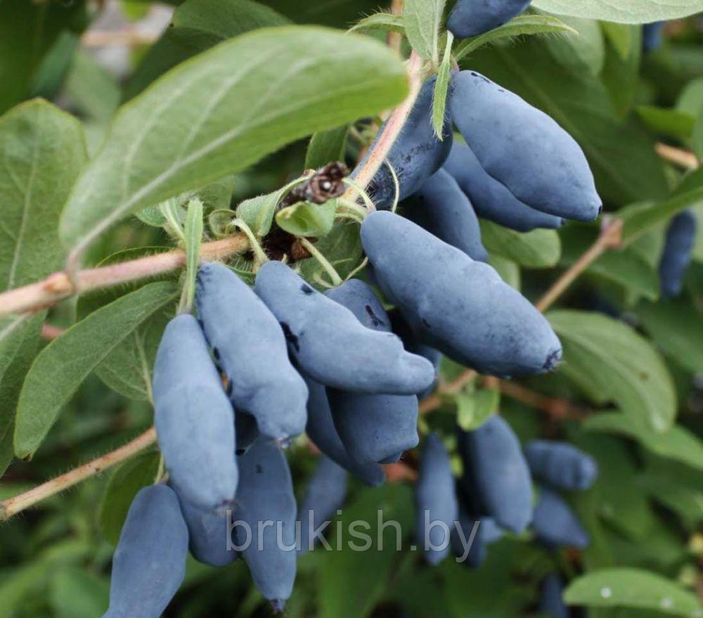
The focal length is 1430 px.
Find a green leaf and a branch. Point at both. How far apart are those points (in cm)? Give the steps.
Green leaf: pixel (229, 119), depth ≈ 17.3 cm
Branch: pixel (389, 129), depth ≈ 20.5 cm
Gap across the image ≈ 2.0 cm
Depth gap = 20.5 - 17.3 = 3.2 cm
Straight-line distance = sqrt(gap across the image^2 + depth gap^2) = sqrt(2.0^2 + 3.2^2) = 3.8 cm
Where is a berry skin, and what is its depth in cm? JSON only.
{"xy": [457, 300], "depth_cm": 18.5}
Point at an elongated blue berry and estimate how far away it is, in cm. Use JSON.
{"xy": [194, 417], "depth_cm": 17.0}
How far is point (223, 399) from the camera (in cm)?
17.3
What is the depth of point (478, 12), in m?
0.203
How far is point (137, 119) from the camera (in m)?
0.173
